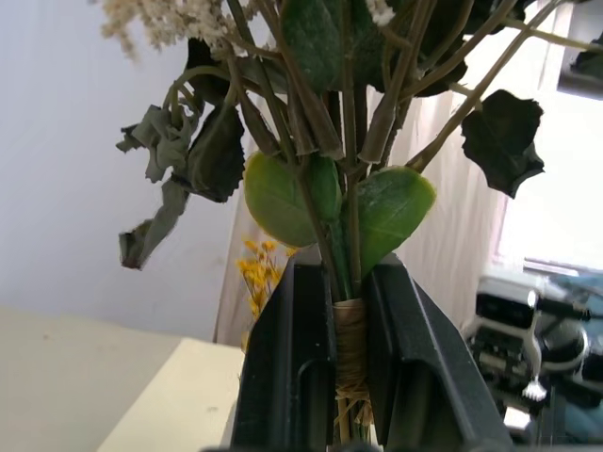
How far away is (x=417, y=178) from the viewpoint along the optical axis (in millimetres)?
79

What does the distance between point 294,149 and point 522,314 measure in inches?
10.46

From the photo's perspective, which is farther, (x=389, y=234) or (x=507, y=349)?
(x=507, y=349)

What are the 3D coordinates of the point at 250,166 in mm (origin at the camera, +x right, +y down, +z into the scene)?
(-12, -15, 89)

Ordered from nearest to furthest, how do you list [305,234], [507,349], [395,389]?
[395,389] < [305,234] < [507,349]

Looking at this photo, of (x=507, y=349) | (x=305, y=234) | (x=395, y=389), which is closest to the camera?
(x=395, y=389)

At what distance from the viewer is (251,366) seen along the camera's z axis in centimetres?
6.1

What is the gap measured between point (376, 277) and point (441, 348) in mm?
19

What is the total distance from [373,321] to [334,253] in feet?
0.053

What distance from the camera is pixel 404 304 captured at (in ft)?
0.222

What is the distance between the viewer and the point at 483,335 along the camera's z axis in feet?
0.948

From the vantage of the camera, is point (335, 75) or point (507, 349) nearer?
point (335, 75)

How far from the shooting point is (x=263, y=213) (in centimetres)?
8.8

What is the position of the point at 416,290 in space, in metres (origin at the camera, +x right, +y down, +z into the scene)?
(0.022, 0.012, 0.072)

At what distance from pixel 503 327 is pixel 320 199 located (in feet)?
0.875

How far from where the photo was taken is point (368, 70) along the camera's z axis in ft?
0.244

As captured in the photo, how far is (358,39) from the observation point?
0.237ft

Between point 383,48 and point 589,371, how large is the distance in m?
0.486

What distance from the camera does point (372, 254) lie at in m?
0.078

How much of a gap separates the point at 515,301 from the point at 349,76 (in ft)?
0.844

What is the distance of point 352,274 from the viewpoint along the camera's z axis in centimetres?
7.8

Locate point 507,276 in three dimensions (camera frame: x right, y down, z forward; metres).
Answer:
(0.152, 0.035, 0.272)
